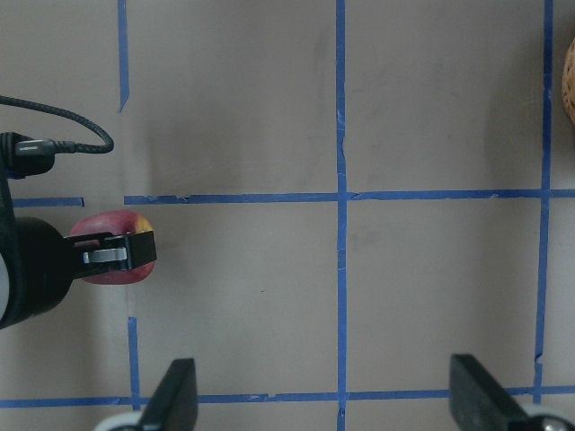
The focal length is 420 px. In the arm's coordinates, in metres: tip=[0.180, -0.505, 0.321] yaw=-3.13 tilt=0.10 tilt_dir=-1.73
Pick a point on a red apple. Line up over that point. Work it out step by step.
Red apple: pixel (120, 222)
Going straight down, the gripper lands at: (296, 262)
Error right in the picture: about -0.170 m
Error up in the picture: about 0.052 m
Picture right, in the arm's axes = (cos(yaw), sin(yaw)) = (cos(-3.13), sin(-3.13)) = (-1.000, -0.012)
Picture up, in the arm's axes = (-sin(yaw), cos(yaw)) = (0.012, -1.000)
Move = error right * picture right + error up * picture up = -0.170 * (-1.000, -0.012) + 0.052 * (0.012, -1.000) = (0.171, -0.050) m
New position = tip + move = (0.180, -0.505) + (0.171, -0.050) = (0.351, -0.555) m
Length of the move = sqrt(0.171^2 + (-0.050)^2) = 0.178 m
Lined up already (within 0.02 m)? 0.178 >= 0.02, so no
